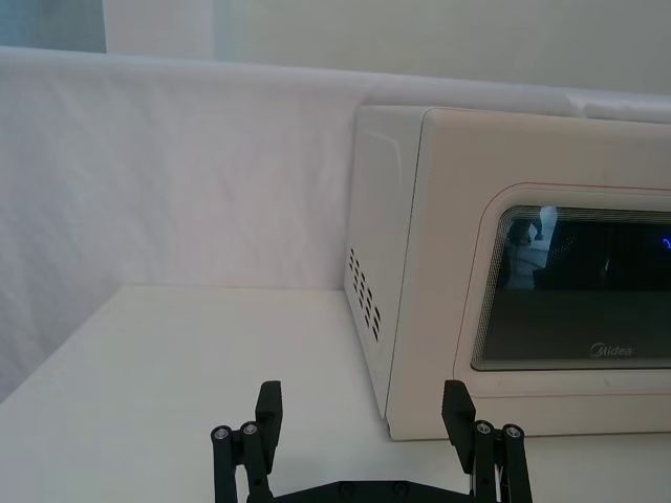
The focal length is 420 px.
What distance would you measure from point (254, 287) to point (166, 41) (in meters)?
0.376

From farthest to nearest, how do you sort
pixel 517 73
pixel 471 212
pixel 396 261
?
pixel 517 73
pixel 396 261
pixel 471 212

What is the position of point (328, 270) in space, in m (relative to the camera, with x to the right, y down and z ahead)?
(-0.015, 0.028, 0.600)

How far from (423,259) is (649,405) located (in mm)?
244

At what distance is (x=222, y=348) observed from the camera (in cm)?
45.3

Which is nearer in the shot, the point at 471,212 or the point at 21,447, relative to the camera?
the point at 471,212

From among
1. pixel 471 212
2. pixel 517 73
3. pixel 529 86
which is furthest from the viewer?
pixel 517 73

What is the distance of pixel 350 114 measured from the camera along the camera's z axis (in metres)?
0.525

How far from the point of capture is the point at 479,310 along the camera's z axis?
0.285 m

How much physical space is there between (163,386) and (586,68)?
744mm

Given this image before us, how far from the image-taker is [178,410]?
0.363 metres

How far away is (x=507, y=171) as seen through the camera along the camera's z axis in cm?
24.9

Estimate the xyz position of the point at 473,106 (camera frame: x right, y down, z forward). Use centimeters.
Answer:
(17.2, -18.6, 53.1)

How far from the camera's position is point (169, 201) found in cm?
54.4

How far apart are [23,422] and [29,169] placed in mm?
330

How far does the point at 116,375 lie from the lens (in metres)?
0.395

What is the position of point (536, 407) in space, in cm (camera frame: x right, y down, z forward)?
(15.6, 12.3, 32.6)

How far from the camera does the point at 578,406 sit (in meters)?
0.329

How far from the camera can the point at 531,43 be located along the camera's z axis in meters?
0.630

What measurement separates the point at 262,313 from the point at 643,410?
40.0cm

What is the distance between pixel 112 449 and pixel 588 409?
0.377 m

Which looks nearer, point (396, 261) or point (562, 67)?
point (396, 261)

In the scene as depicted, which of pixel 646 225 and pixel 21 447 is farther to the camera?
pixel 21 447
